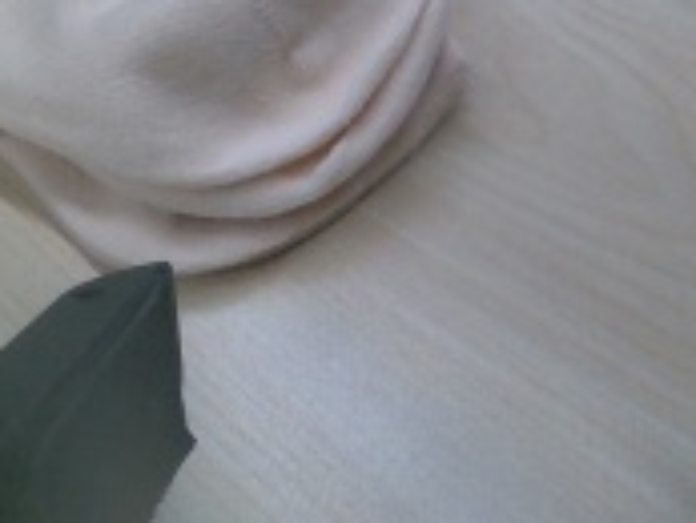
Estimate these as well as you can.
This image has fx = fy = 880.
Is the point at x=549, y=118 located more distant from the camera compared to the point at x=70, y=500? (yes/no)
Yes.
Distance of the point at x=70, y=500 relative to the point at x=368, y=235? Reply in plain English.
Straight line: 0.09 m.
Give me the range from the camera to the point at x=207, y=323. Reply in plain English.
0.15 m or so.
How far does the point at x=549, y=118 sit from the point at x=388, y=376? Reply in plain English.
About 0.06 m apart.
